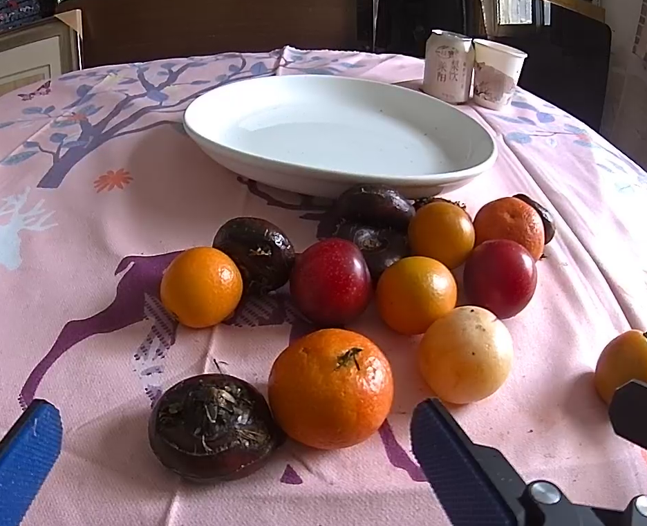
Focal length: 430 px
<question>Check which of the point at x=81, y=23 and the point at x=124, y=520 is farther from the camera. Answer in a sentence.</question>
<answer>The point at x=81, y=23 is further away.</answer>
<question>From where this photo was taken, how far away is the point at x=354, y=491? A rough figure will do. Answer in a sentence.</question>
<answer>I'd estimate 138 millimetres.</answer>
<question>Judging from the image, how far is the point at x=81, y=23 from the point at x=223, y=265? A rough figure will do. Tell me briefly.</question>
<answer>1219 millimetres</answer>
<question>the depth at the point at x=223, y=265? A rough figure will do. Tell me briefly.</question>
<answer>186 millimetres, roughly.</answer>
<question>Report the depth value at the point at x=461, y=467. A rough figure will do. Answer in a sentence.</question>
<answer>It's about 86 millimetres away.</answer>
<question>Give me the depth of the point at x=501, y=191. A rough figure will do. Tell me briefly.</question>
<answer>Roughly 332 millimetres.</answer>
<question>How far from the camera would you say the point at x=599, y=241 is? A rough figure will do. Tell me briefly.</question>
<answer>286 millimetres, roughly.</answer>
